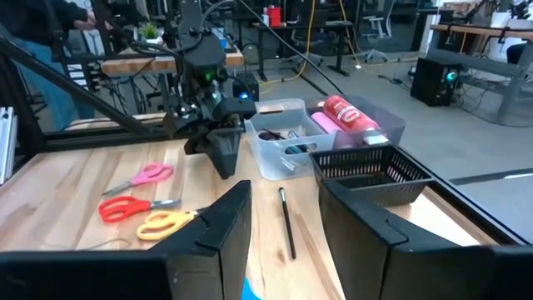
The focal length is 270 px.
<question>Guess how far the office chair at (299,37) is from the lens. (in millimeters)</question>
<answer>roughly 4568 millimetres</answer>
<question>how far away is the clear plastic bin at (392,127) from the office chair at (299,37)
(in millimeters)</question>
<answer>roughly 4480 millimetres</answer>
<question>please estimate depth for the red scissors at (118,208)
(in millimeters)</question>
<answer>roughly 415 millimetres</answer>
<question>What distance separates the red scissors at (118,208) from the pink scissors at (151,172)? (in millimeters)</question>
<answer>roughly 100 millimetres</answer>
